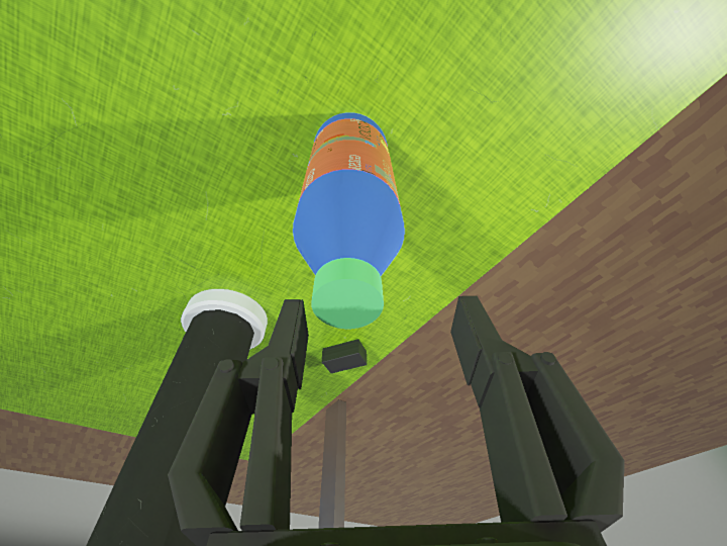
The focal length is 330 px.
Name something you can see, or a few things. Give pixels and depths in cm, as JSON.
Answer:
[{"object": "bottle", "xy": [348, 220], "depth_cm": 14.9}, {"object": "block", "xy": [344, 356], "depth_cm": 40.8}]

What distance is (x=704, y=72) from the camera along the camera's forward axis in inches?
9.20

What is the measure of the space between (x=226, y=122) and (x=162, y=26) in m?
0.063

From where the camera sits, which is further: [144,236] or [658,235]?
[658,235]

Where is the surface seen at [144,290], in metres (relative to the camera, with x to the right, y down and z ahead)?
(-0.236, 0.019, 0.358)

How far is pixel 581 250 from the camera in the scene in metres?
1.514

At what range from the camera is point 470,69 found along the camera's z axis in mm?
229

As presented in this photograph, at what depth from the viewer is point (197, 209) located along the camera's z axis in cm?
29.6

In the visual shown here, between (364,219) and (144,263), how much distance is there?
287 mm

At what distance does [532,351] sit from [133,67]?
223.4cm

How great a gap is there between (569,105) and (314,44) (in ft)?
0.621

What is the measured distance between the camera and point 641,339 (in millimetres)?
1961

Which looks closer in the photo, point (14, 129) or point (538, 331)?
point (14, 129)

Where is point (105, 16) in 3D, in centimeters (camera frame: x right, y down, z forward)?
(-16.0, -15.9, 20.6)

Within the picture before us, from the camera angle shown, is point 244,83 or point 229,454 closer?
point 229,454

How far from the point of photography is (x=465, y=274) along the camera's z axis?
353mm

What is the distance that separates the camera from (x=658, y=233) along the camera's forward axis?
1.460 meters

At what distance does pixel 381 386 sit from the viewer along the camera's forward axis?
2243 millimetres
